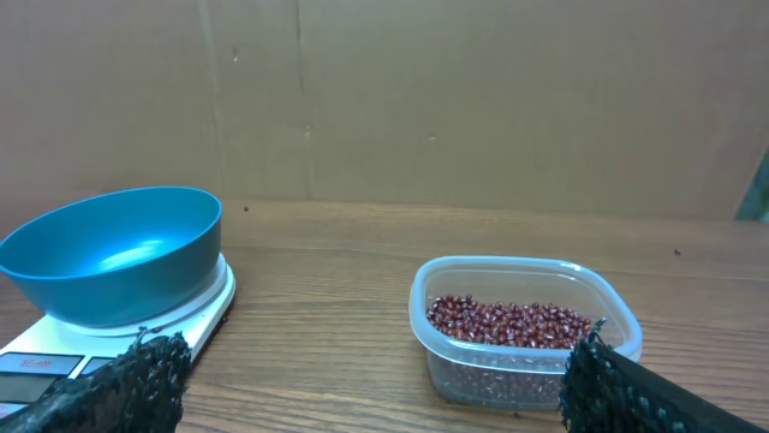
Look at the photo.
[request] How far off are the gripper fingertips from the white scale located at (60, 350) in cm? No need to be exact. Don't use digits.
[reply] Thirty-five centimetres
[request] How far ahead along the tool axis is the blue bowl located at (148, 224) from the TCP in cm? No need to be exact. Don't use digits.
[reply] Thirty centimetres
